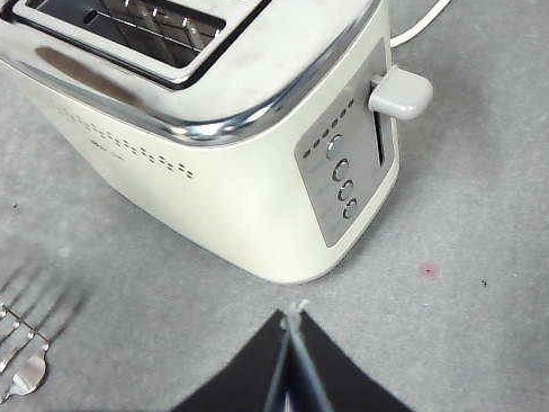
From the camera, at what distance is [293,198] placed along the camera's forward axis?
10.75 inches

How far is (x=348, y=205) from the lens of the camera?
1.048 feet

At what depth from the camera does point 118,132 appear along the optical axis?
0.27 meters

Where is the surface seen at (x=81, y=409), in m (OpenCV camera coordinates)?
(-0.138, 0.146, 0.369)

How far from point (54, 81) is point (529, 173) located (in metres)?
0.33

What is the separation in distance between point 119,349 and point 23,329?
92 mm

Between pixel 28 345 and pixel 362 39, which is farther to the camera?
pixel 28 345

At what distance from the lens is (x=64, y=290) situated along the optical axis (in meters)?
0.43

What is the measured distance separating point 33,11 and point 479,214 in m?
0.32

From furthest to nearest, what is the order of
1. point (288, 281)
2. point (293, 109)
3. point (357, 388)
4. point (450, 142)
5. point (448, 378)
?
point (450, 142)
point (288, 281)
point (448, 378)
point (293, 109)
point (357, 388)

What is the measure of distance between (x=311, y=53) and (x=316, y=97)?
2.0cm

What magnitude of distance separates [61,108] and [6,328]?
215 millimetres

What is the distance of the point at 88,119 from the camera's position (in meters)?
0.29

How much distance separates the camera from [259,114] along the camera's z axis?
8.90 inches

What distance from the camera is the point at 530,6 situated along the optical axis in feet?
1.54

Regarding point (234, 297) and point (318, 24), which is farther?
point (234, 297)

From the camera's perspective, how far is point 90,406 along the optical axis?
0.37 metres

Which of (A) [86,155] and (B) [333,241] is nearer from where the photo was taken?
(B) [333,241]

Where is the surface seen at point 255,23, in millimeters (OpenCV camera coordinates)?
(-9, -89, 250)

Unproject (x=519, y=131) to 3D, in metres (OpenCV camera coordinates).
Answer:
(0.195, -0.060, 0.399)

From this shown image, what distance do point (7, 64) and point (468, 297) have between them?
1.066 feet

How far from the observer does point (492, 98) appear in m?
0.42

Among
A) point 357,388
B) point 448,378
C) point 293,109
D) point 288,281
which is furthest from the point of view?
point 288,281
